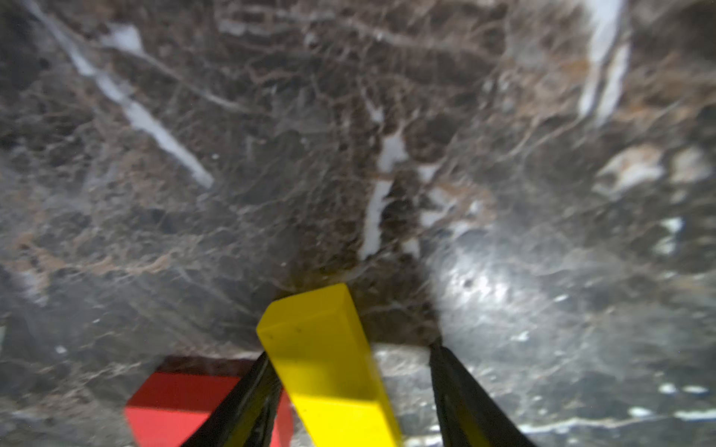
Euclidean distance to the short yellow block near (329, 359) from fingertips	21 millimeters
